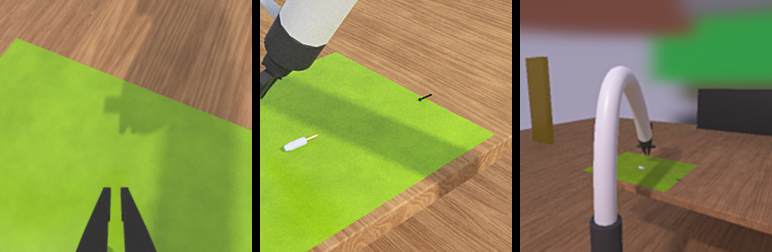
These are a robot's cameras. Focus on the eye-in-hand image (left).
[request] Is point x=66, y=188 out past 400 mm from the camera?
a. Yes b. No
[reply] b
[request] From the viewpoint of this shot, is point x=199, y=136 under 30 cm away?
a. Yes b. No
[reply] a
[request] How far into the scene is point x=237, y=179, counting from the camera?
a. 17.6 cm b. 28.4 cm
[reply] a
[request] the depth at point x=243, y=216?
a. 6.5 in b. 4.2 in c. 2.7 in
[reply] a
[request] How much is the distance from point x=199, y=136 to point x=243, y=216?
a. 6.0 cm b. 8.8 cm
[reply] b
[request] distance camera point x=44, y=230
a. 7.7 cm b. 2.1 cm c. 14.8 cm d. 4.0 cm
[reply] c
